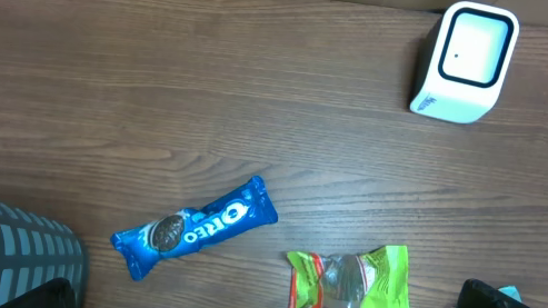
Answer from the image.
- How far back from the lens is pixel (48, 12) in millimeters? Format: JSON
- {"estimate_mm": 511}
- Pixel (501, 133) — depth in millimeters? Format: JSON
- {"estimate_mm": 494}
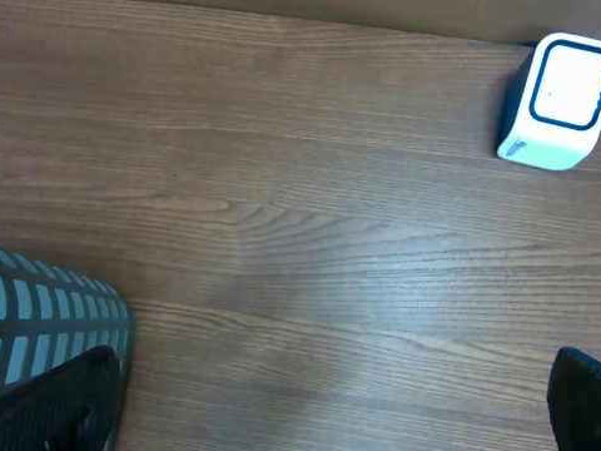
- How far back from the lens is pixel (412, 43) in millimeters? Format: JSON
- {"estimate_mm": 506}
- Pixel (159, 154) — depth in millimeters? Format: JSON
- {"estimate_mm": 499}
